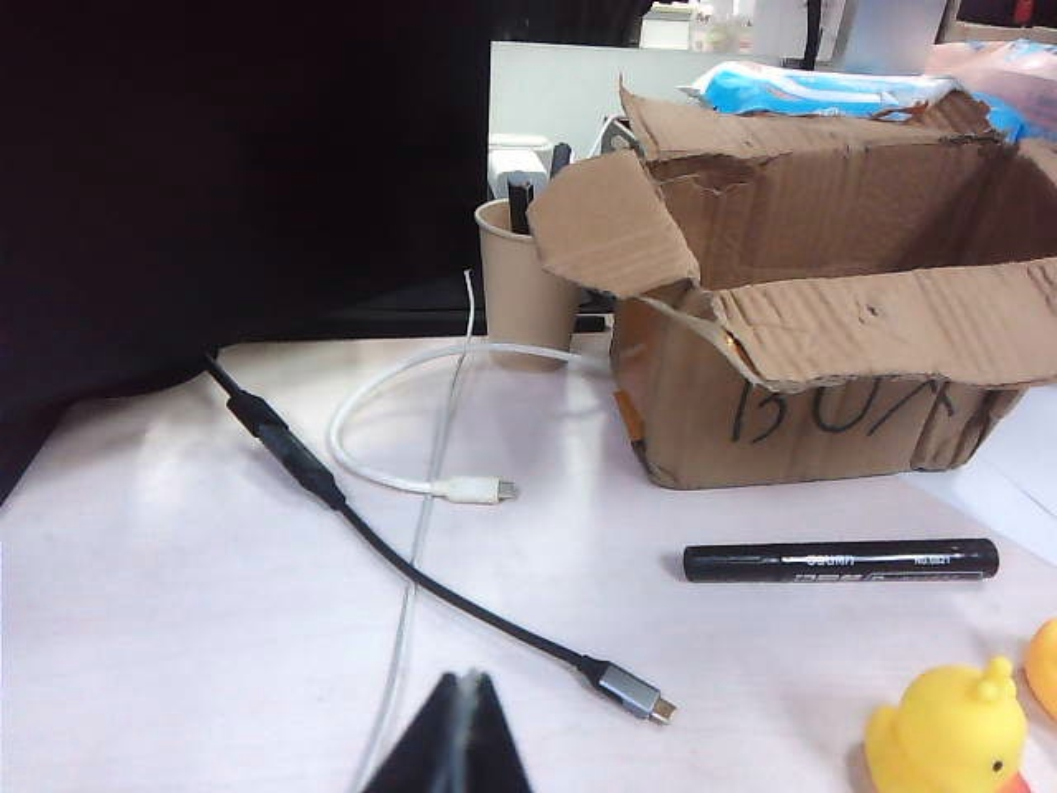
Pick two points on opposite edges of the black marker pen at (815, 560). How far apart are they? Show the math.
Real size ~ 14.0 cm
Opposite edges: (682, 562), (998, 559)
Size in pixels = sqrt((998 - 682)**2 + (562 - 559)**2) = 316 px
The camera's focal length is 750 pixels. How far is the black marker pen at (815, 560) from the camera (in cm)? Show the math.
Depth = focal length * real size / size in pixels = 750 * 14.0 / 316 = 33.2 cm
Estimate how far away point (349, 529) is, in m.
0.340
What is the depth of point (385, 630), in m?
0.292
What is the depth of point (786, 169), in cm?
37.7
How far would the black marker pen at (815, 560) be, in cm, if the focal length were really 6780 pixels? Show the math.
Depth = focal length * real size / size in pixels = 6780 * 14.0 / 316 = 300.4 cm
